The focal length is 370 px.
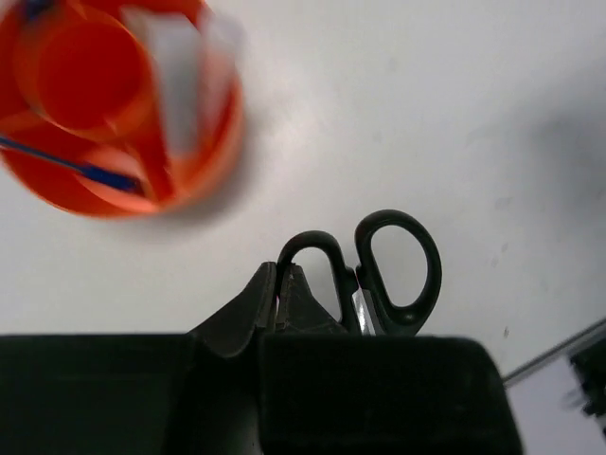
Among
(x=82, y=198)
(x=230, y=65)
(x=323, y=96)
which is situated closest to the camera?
(x=230, y=65)

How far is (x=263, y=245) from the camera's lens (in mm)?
323

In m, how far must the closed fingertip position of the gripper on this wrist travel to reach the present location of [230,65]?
0.137

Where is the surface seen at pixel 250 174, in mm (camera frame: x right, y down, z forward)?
(-39, -48, 320)

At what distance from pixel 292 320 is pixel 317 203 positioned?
0.242 meters

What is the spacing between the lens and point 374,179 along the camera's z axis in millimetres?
327

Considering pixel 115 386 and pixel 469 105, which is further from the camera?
pixel 469 105

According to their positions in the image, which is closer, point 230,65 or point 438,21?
point 230,65

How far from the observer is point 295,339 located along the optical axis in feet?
0.114

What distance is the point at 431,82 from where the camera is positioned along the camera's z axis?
12.84 inches

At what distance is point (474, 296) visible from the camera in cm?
33.7

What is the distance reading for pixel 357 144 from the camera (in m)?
0.324

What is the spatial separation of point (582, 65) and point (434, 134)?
0.151 m

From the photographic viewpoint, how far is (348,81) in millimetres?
322

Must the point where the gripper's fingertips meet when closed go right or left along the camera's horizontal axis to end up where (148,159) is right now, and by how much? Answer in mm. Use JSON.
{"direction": "left", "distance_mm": 87}

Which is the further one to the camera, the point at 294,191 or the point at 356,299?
the point at 294,191

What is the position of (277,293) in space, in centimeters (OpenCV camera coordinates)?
(-0.5, 1.9, 11.2)

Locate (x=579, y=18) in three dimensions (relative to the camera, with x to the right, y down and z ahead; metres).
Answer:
(0.254, -0.191, 0.331)

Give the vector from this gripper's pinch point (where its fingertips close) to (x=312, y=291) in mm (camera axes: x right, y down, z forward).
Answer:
(20, 36, 177)

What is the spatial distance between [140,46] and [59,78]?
0.154 ft

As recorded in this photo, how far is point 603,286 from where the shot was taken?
345 millimetres

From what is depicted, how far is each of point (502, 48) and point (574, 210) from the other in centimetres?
16.2

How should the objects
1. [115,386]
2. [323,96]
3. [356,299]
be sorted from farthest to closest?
[323,96] > [356,299] > [115,386]

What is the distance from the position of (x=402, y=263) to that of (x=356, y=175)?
0.291 feet

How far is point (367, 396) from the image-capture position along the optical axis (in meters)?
0.031

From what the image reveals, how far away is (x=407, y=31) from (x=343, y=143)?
0.114 meters

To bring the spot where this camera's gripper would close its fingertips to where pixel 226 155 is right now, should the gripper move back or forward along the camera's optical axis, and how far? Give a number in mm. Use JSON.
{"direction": "forward", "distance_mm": 93}
